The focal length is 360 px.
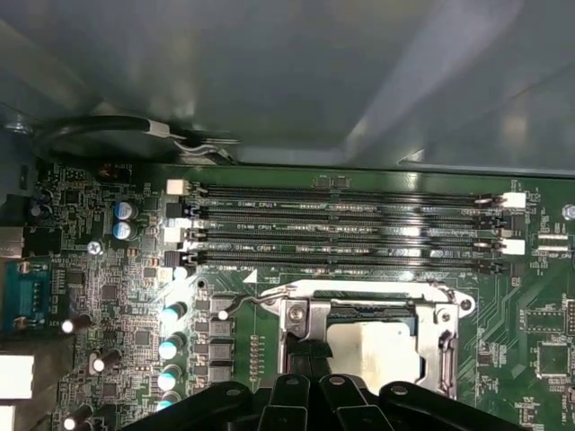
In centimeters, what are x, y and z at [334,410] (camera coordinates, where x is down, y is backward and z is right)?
(5.3, -9.9, 1.4)

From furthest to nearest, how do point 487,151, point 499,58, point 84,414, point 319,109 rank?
1. point 84,414
2. point 487,151
3. point 319,109
4. point 499,58

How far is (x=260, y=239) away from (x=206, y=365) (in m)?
0.07

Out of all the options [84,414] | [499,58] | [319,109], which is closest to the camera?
[499,58]

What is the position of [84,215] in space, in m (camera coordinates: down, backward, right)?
(-0.002, -0.169, -0.097)

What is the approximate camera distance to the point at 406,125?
0.363 feet

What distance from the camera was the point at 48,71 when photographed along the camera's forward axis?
0.281 feet

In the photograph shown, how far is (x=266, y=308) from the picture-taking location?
0.17 metres

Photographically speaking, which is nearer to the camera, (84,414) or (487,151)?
(487,151)

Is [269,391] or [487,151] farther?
[487,151]

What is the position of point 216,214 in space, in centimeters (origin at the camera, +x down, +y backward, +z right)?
(-0.3, -16.8, -3.2)

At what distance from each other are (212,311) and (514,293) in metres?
0.15

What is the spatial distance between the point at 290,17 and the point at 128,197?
13.4cm

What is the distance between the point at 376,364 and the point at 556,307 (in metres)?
0.10

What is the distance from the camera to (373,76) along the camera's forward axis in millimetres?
84

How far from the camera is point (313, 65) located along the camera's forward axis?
3.18 inches

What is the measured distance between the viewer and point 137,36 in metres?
0.07

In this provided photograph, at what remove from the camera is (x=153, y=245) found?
169 millimetres

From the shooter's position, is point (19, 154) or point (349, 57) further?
point (19, 154)

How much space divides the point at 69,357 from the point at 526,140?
210 millimetres

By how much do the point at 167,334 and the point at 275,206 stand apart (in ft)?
0.26

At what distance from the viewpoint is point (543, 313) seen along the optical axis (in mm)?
175

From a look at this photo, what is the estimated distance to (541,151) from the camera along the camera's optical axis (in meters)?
0.13
